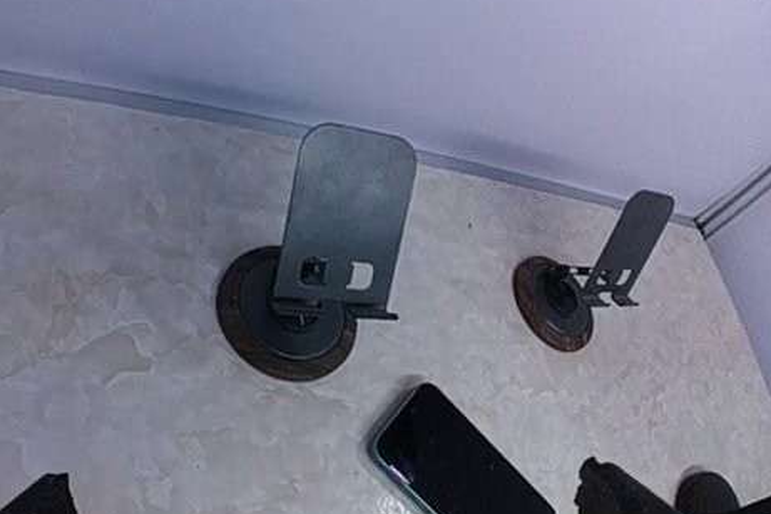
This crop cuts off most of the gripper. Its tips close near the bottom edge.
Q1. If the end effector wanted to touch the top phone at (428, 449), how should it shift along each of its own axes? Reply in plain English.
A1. In the end effector's frame, the offset from the fingertips to the top phone at (428, 449) is 6.7 cm to the right, 19.5 cm down and 18.4 cm forward.

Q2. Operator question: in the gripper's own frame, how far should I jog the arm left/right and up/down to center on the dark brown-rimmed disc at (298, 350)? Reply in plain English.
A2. Move the gripper 1.4 cm to the left and 13.8 cm down.

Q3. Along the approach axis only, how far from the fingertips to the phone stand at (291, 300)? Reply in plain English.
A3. 19.7 cm or so.

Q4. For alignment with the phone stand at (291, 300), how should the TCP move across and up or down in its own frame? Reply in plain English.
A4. The sideways and vertical offset from the gripper's axis to the phone stand at (291, 300) is 1.6 cm to the left and 8.9 cm down.

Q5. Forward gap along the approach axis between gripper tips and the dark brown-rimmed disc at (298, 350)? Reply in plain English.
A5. 21.6 cm ahead.

